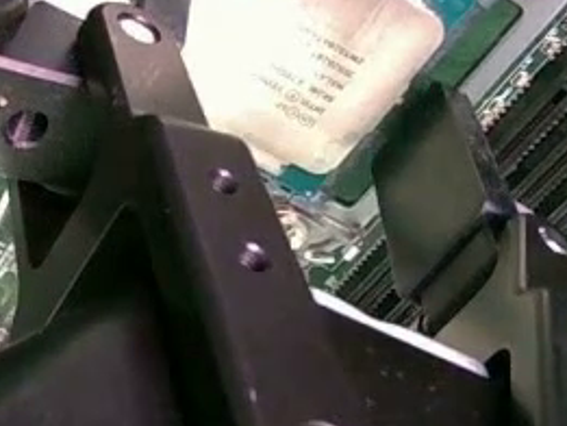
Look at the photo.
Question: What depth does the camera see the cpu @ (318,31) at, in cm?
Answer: Roughly 14.5cm from the viewpoint.

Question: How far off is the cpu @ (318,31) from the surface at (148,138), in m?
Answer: Somewhere around 0.063m.

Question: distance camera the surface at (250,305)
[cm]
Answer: It's about 7.6cm away.

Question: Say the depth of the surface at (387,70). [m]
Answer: Somewhere near 0.150m.

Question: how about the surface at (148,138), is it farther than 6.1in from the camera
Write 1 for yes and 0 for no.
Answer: 0

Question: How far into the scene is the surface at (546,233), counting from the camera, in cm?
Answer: I'd estimate 12.6cm.

